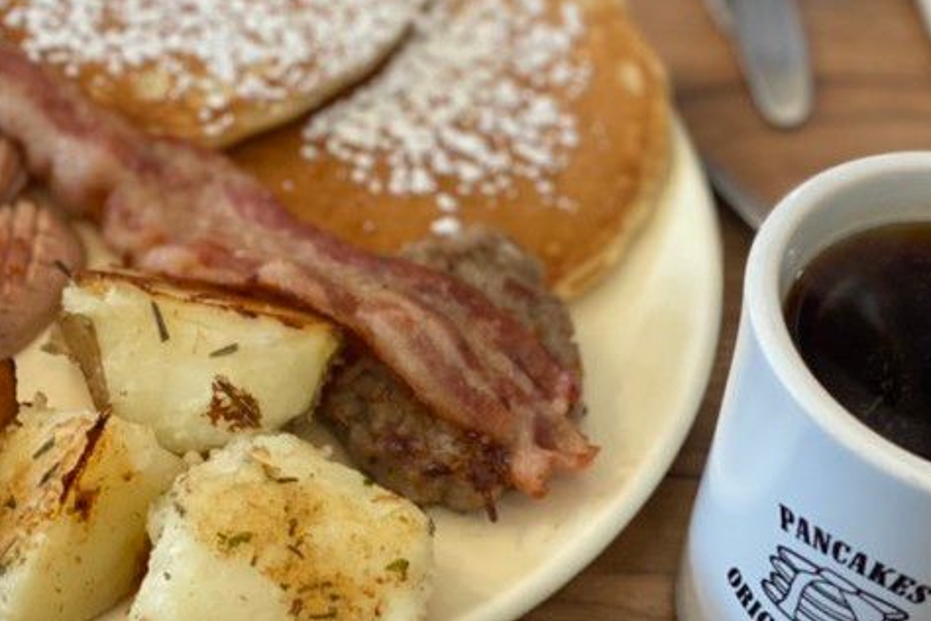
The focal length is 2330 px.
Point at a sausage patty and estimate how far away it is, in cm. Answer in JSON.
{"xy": [413, 425], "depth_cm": 45.3}
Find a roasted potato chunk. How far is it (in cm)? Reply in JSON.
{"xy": [283, 561], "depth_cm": 41.1}
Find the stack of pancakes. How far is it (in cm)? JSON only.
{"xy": [297, 18], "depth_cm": 54.0}
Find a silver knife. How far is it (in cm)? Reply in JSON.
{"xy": [766, 22], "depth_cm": 60.3}
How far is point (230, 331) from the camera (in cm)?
44.5
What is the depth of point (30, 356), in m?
0.48
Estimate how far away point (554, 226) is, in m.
0.52
